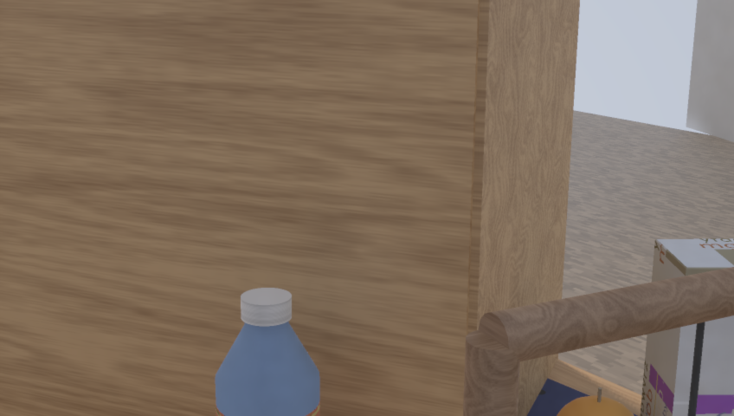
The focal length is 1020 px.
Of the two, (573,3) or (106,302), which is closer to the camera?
(106,302)

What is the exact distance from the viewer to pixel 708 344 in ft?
2.192

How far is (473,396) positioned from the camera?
313 mm

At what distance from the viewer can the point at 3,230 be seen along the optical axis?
2.480 feet

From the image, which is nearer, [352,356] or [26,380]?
[352,356]

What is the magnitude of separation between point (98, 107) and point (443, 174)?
250 millimetres

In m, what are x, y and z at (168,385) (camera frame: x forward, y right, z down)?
(0.732, -0.143, 0.127)

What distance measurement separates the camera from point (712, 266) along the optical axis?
657 mm

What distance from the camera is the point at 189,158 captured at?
0.680 m

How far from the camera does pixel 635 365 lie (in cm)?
262.7

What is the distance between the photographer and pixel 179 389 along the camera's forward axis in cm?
73.0

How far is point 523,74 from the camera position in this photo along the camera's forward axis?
26.75 inches

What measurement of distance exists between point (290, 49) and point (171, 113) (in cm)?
9.9

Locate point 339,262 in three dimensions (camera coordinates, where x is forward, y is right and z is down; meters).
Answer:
(0.656, -0.018, 0.035)

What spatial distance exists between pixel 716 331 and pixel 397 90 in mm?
264

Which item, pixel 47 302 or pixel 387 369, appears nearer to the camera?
pixel 387 369

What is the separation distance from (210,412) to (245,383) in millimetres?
151
